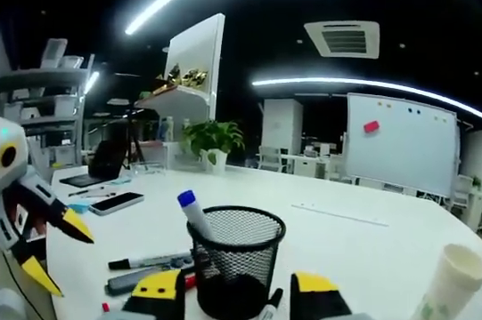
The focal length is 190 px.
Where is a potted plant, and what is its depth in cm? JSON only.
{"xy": [211, 139], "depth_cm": 95.1}
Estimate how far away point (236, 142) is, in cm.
108.6
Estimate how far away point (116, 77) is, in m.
0.794
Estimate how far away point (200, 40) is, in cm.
123.0
